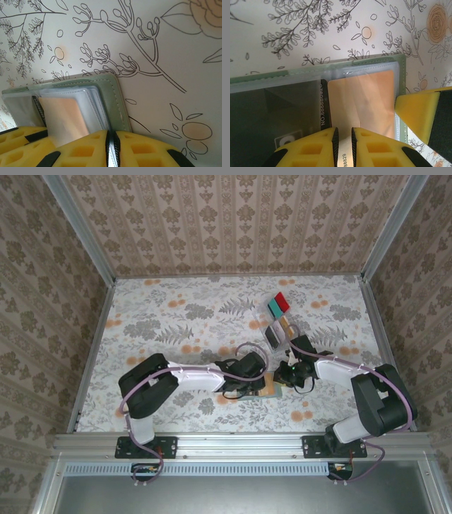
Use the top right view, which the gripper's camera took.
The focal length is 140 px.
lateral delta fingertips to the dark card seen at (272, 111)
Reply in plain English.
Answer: Measured left/right from the fingertips, the dark card seen at (272, 111) sits 4.2 centimeters to the left.
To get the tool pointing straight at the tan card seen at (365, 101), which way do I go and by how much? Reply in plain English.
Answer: Lining the jaws up with the tan card seen at (365, 101) requires a translation of 1.7 centimeters to the right and 1.3 centimeters up.
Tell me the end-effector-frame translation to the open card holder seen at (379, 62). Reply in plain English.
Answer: In gripper coordinates, the offset from the fingertips to the open card holder seen at (379, 62) is 2.8 centimeters to the right, 3.9 centimeters up and 3.7 centimeters forward.
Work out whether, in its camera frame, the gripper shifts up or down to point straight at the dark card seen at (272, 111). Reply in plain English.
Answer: In the wrist camera frame, the gripper points at the dark card seen at (272, 111) by going up.
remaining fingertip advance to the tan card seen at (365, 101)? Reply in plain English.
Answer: Along where the gripper points, the separation between its tips and the tan card seen at (365, 101) is 2.0 centimeters.
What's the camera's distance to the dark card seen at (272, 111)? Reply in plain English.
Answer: The dark card seen at (272, 111) lies at roughly 7.7 centimeters from the camera.
